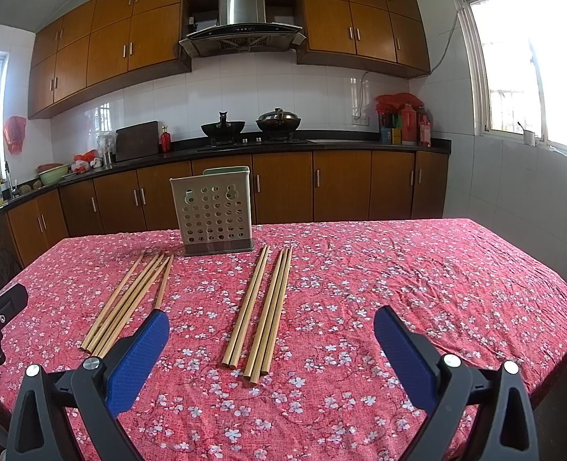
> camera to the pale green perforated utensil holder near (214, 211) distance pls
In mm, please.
It's 403 millimetres away.
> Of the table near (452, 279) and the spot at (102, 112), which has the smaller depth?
The table near (452, 279) is nearer.
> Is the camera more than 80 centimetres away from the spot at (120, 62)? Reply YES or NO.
YES.
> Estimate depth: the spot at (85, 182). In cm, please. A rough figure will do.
The depth is 131 centimetres.
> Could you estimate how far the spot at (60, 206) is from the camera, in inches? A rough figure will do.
That's 52 inches.
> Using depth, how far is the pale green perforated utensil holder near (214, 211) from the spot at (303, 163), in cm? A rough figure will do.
approx 120 centimetres
